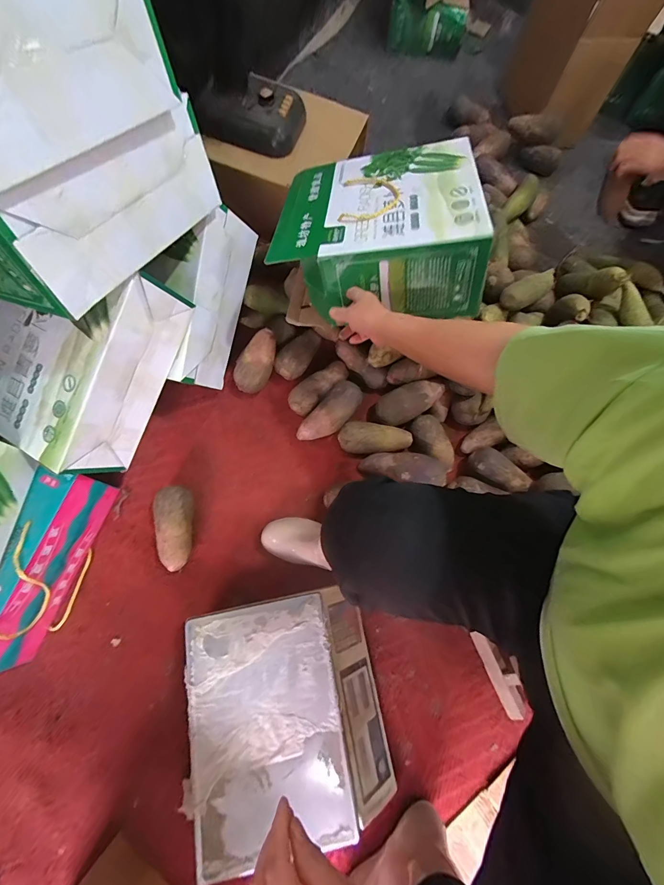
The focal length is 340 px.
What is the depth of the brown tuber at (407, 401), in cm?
77.4
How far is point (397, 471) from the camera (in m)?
0.71
